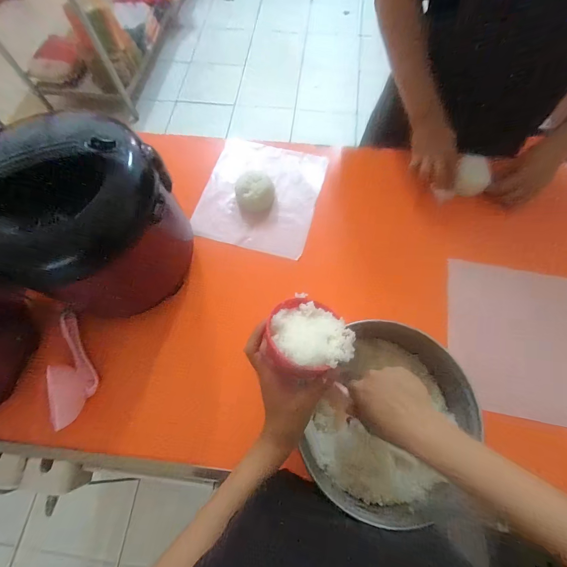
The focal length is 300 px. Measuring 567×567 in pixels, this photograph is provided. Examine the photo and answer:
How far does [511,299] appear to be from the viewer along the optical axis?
21.89 inches

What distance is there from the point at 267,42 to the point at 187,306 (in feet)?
7.614

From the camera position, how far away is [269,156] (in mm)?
690

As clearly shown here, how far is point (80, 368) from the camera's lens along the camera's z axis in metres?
0.496

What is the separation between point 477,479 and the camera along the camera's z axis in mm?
290

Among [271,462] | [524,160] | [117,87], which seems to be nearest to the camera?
[271,462]

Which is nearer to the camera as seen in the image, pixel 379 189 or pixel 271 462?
pixel 271 462

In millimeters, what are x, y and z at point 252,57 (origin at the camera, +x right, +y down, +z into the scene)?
(-213, -1558, 2048)

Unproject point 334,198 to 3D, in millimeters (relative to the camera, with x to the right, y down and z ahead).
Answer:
(111, -187, 654)

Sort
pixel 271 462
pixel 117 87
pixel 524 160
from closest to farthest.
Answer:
pixel 271 462 < pixel 524 160 < pixel 117 87

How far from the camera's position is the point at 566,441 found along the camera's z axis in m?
0.540

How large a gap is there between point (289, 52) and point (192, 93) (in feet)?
2.424

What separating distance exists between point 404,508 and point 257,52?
8.350ft

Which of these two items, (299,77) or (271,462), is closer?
(271,462)

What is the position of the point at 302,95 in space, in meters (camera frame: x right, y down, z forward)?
(0.126, -1.221, 1.935)

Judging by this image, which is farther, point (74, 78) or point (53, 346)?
point (74, 78)

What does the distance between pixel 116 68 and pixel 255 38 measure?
41.43 inches

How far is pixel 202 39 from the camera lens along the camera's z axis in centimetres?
205.5

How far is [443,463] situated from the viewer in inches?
11.93

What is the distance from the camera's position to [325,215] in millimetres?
648

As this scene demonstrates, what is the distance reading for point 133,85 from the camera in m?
1.767

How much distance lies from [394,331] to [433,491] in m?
0.207

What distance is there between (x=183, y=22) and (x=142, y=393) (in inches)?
101.32
